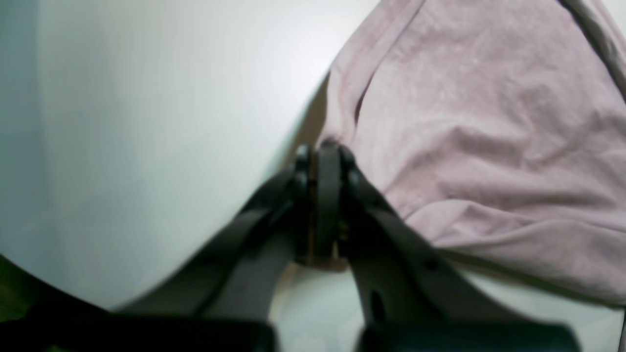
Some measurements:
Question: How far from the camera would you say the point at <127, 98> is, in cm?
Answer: about 16.2 cm

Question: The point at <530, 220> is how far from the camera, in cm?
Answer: about 19.6 cm

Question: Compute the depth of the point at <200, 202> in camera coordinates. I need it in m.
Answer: about 0.169 m

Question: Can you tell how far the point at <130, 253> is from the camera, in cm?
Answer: about 15.9 cm

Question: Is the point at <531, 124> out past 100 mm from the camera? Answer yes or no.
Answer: yes

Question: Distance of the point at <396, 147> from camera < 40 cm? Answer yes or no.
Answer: yes

